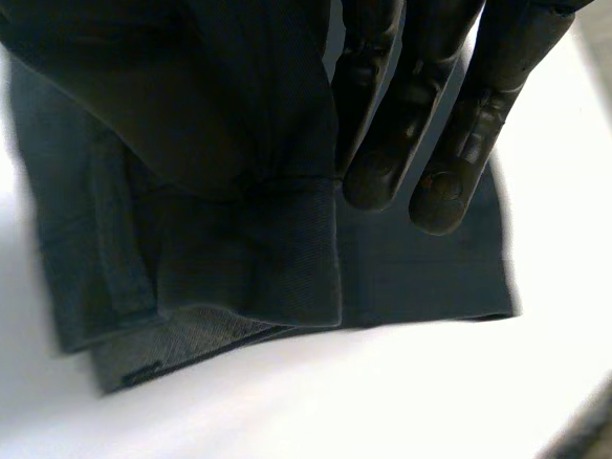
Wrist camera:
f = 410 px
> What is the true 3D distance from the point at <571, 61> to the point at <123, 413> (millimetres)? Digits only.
672
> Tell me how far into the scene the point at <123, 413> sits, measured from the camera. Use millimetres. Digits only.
185
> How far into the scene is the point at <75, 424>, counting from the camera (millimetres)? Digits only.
178
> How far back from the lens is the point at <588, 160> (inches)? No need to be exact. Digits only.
20
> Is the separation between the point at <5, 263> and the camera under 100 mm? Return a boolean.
False
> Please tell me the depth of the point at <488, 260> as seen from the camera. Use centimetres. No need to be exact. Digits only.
32
